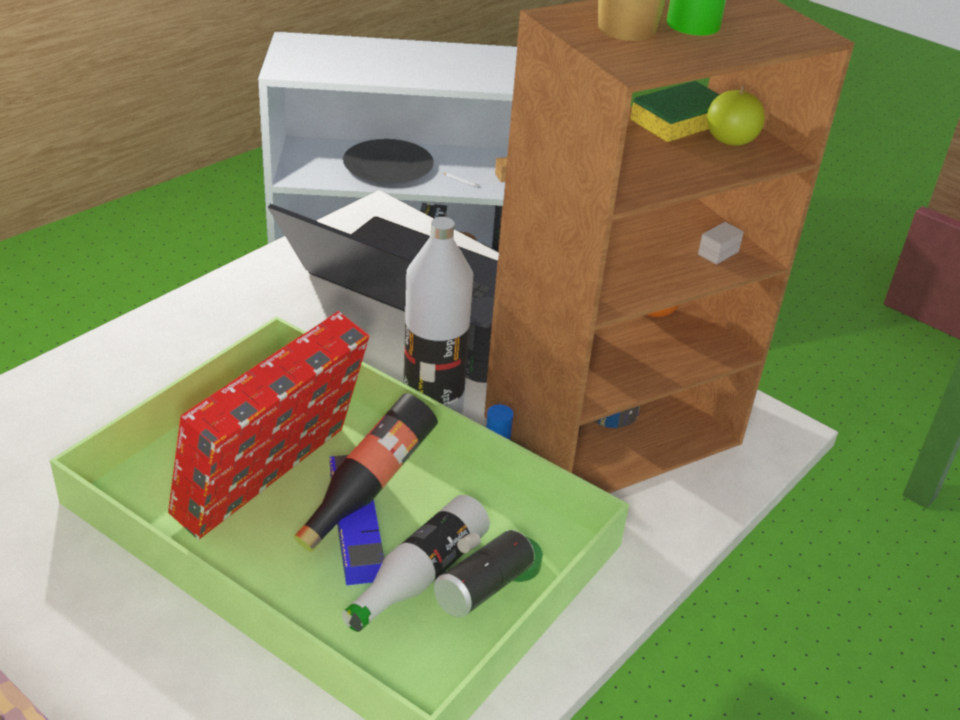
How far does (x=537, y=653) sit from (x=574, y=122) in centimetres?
60.6

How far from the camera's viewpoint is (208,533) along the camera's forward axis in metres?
1.448

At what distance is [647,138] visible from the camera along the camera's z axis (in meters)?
1.389

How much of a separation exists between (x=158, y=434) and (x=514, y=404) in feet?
1.597

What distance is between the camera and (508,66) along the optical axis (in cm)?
280.2

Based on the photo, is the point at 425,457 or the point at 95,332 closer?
the point at 425,457

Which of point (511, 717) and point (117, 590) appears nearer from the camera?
point (511, 717)

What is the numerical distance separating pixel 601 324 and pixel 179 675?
24.38 inches

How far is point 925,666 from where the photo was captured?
8.346 ft

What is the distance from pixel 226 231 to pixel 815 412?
1911 mm

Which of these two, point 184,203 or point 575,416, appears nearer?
point 575,416

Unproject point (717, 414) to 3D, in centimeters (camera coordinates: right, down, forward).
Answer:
(34.4, 7.9, 167.2)

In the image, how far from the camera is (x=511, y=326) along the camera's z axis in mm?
1510

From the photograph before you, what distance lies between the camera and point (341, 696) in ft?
4.146

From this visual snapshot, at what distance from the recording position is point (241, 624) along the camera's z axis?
1.327m

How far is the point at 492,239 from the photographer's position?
3149mm

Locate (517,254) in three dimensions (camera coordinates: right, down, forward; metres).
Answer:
(0.047, -0.132, 1.443)

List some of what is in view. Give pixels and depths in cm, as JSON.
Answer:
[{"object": "block", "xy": [720, 242], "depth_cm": 143.9}]
